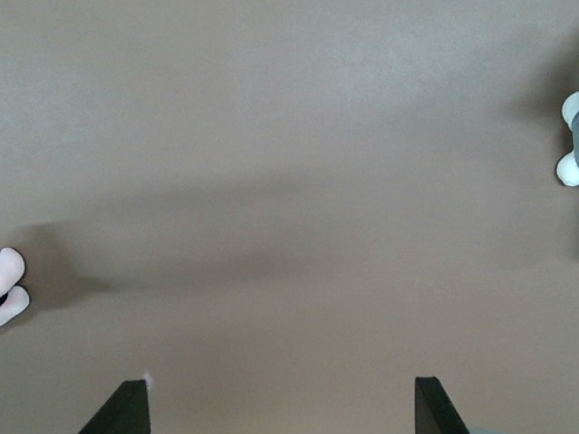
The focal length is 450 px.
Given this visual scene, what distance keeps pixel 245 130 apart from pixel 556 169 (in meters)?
0.389

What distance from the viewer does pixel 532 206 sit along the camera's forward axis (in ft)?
1.823

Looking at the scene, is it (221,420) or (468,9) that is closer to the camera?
(468,9)

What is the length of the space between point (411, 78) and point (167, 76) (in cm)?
29.5

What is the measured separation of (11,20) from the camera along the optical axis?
56.2 cm

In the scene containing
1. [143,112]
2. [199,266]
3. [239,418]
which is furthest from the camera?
[239,418]

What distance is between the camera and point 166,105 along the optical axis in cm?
56.9

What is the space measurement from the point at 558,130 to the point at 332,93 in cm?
27.9

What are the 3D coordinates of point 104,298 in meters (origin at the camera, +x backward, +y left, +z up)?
(-0.634, 0.254, -0.113)

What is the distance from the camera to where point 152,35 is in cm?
55.2

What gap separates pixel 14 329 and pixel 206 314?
0.279 m

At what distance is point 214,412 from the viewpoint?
659mm

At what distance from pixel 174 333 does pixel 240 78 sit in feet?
1.164

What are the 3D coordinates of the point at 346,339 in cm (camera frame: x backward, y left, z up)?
(-61.7, -7.9, -16.9)

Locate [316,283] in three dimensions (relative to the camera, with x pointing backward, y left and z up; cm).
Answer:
(-60.3, -3.6, -8.9)

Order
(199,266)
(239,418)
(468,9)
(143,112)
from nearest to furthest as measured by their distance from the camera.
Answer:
(468,9) < (143,112) < (199,266) < (239,418)

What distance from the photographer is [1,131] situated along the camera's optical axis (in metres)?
0.593

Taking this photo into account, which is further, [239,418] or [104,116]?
[239,418]

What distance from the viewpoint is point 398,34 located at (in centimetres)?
52.6

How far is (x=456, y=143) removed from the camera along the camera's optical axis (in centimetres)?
54.8

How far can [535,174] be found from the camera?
1.795 ft

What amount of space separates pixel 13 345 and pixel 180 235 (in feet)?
0.999

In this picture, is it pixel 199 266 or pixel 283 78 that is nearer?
pixel 283 78
